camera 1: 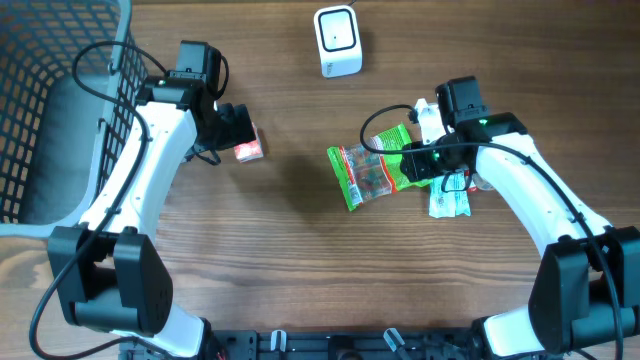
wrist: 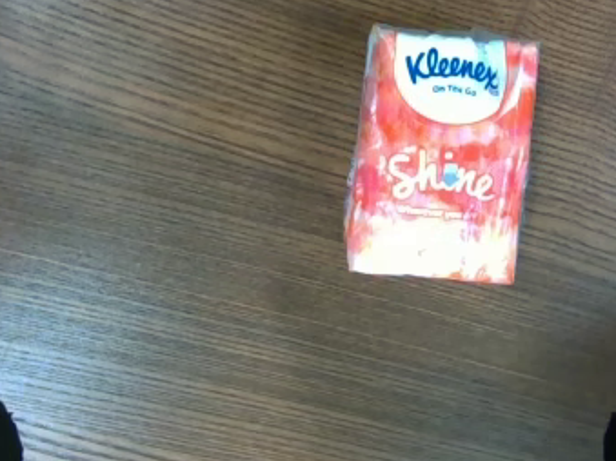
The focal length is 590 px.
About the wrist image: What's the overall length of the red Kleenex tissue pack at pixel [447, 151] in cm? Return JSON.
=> {"value_cm": 7.3}
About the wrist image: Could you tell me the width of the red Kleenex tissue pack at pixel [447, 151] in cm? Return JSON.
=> {"value_cm": 5.1}
